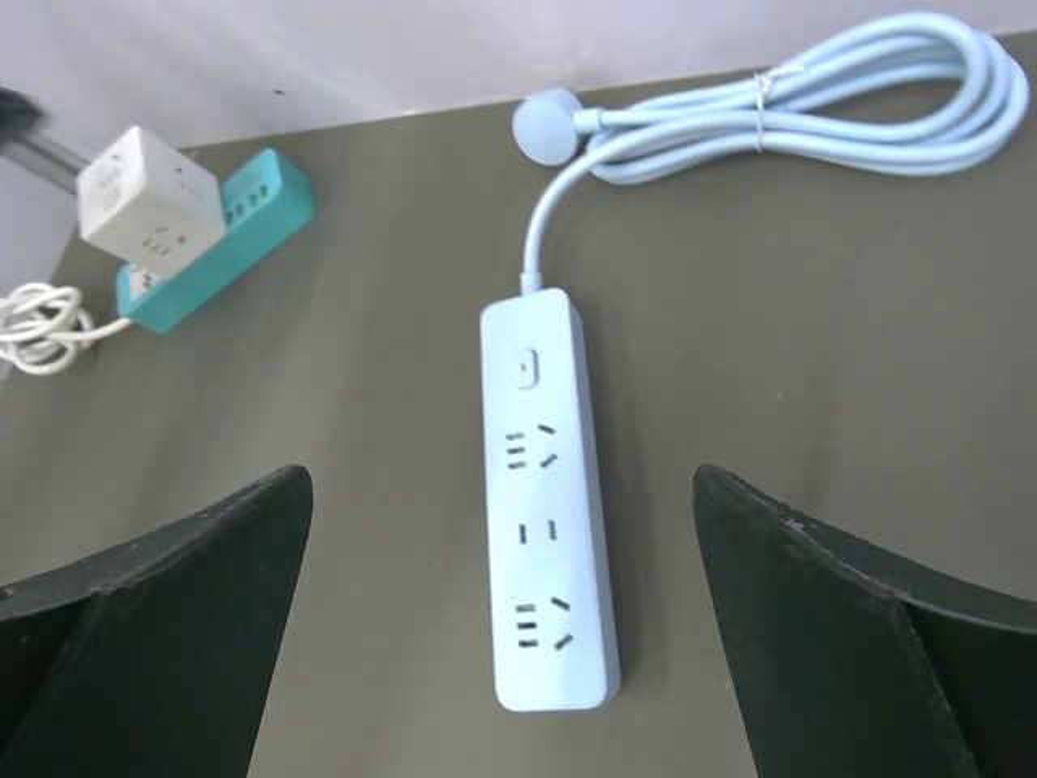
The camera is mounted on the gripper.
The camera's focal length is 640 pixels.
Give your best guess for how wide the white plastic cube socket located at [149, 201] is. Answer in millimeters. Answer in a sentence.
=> The estimated width of the white plastic cube socket located at [149, 201] is 89 mm.
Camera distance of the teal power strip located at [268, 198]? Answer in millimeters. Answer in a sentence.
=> The depth of the teal power strip located at [268, 198] is 407 mm.
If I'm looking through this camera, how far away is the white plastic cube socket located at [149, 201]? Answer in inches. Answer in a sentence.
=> The white plastic cube socket located at [149, 201] sits 14.8 in from the camera.
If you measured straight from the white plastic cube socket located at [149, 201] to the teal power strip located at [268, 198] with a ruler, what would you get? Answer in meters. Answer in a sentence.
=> The white plastic cube socket located at [149, 201] and the teal power strip located at [268, 198] are 0.068 m apart.
